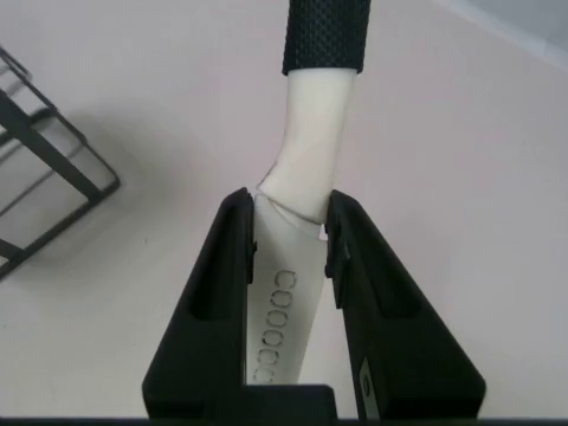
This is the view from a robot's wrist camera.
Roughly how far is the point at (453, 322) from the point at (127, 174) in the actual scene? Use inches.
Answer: 10.7 inches.
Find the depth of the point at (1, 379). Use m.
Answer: 0.260 meters.
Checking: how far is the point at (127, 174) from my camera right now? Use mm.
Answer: 307 millimeters.
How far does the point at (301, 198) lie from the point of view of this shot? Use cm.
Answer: 11.8 centimeters.
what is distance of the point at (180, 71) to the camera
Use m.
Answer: 0.342 meters.
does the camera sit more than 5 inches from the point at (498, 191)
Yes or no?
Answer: Yes.
